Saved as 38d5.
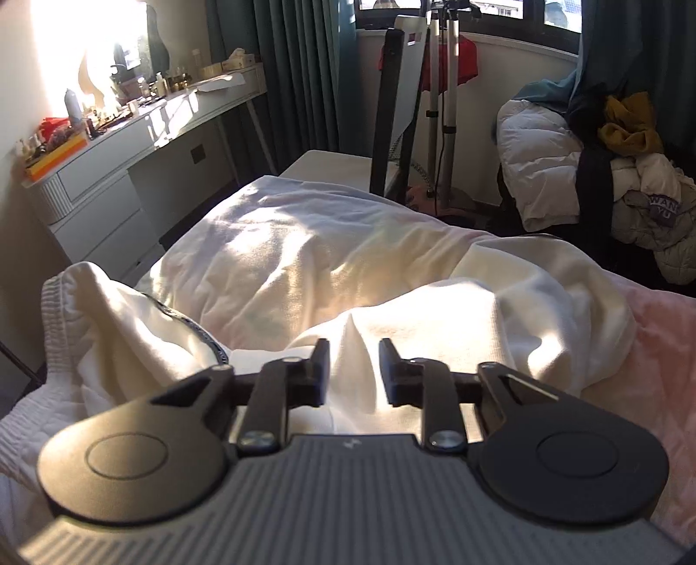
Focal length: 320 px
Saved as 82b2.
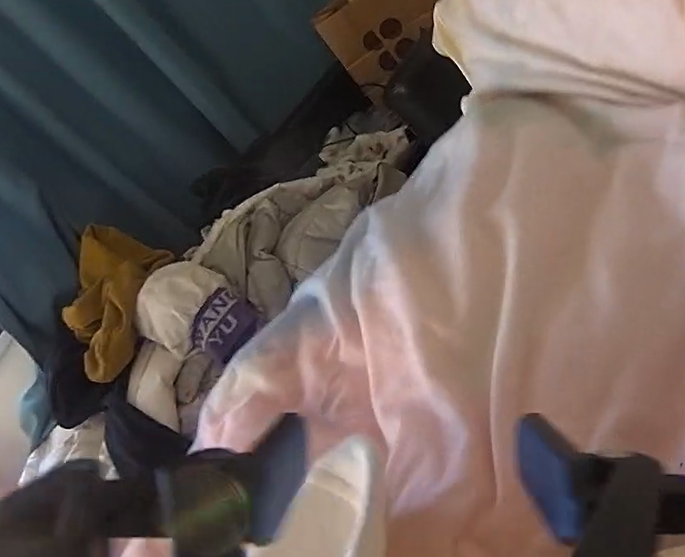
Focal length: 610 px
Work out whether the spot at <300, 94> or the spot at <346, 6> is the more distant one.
the spot at <300, 94>
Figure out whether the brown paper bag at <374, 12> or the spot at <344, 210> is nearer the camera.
the spot at <344, 210>
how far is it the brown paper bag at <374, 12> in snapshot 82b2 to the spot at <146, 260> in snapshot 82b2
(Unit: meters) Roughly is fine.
0.72 meters
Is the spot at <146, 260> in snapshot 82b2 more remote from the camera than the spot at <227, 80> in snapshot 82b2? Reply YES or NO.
NO
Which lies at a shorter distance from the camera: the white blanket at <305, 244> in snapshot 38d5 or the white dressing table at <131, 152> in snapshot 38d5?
the white blanket
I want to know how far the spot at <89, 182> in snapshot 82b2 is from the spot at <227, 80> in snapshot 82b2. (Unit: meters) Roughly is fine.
0.42 meters
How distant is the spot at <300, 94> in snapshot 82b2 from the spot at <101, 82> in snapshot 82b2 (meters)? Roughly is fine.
0.50 meters
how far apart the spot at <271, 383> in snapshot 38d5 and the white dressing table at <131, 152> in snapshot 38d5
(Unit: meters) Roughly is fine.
1.26 meters
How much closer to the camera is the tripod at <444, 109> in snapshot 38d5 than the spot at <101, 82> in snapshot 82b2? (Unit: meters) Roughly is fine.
0.28 meters
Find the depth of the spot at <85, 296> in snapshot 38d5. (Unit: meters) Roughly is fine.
0.27 meters
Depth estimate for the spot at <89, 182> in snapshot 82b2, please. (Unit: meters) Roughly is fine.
1.33 meters
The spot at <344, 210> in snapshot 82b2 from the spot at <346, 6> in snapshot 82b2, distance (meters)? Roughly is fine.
0.56 meters
